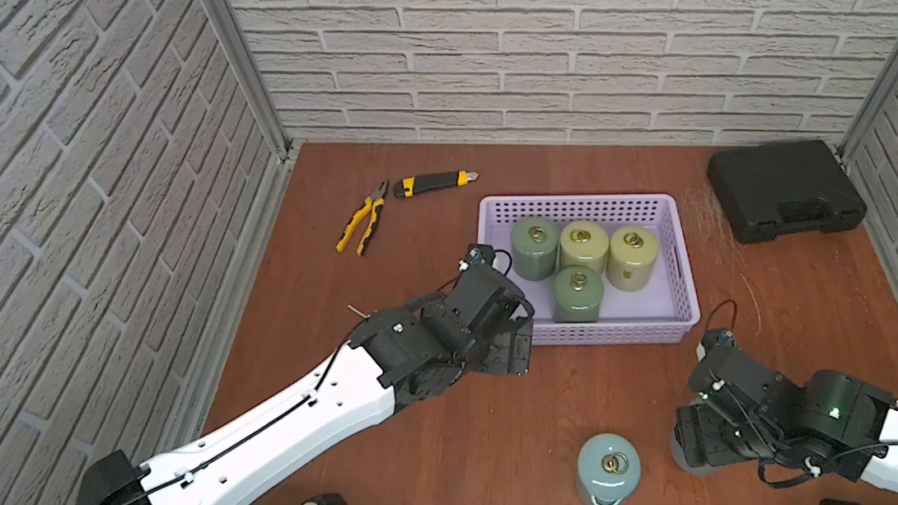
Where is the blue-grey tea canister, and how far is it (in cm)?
(610, 466), 74.7 cm
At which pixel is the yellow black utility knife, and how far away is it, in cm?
(409, 187), 114.1 cm
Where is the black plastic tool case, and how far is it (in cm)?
(764, 192), 108.1 cm
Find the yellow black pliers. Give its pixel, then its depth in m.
(373, 205), 1.109 m
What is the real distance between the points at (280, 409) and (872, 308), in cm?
93.6
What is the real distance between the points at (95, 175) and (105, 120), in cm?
7.1
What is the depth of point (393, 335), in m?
0.535
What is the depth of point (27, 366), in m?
0.646
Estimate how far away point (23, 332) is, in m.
0.638
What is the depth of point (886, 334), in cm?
97.3
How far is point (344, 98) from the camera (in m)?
1.179
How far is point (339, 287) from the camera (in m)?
1.027
